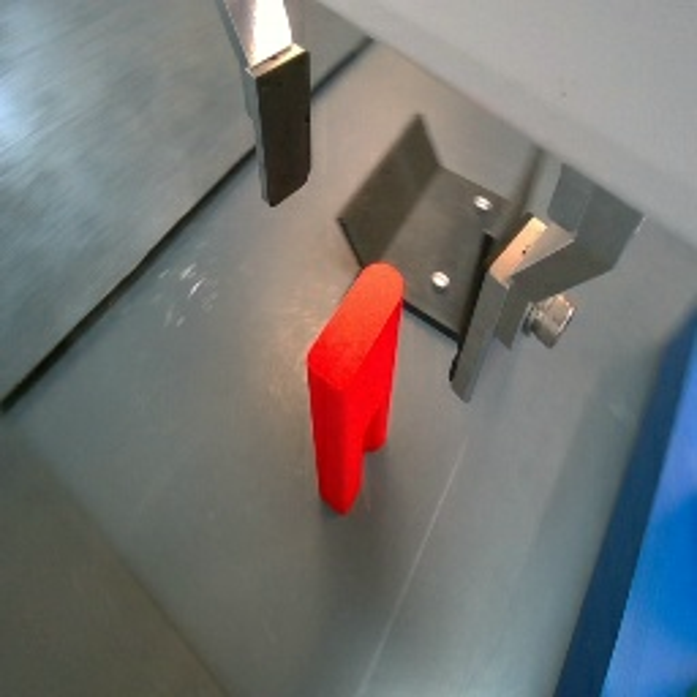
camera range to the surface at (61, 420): 27.0 centimetres
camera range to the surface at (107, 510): 24.3 centimetres
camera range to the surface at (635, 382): 27.9 centimetres
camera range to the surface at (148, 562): 23.1 centimetres
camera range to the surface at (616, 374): 28.2 centimetres
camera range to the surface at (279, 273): 32.5 centimetres
